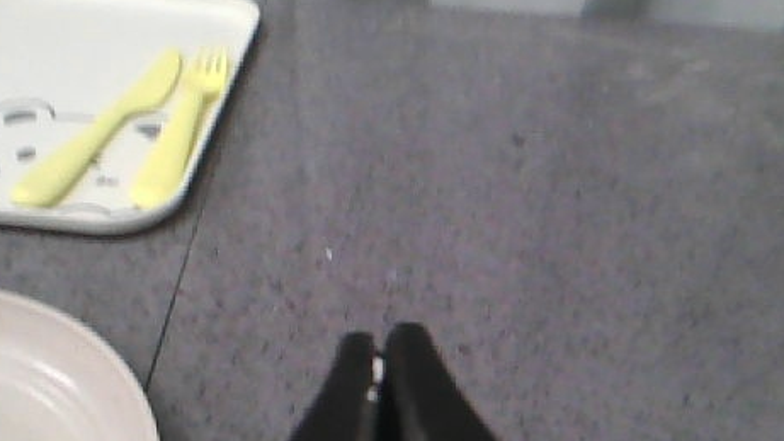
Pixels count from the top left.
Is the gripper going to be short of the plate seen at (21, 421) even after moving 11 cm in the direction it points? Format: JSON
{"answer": true}

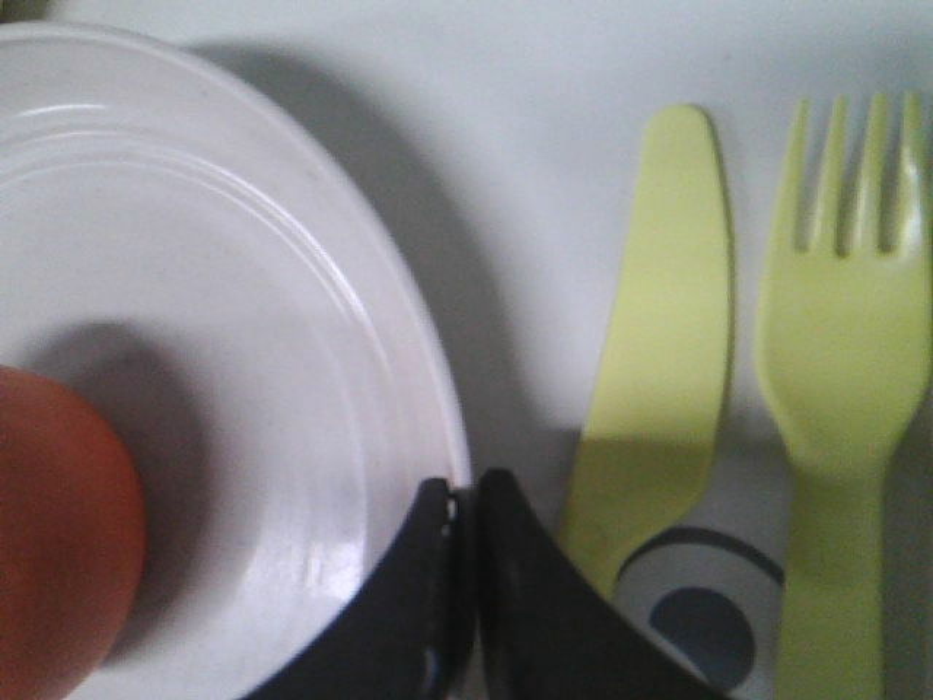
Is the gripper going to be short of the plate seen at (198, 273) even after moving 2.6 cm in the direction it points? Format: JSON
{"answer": true}

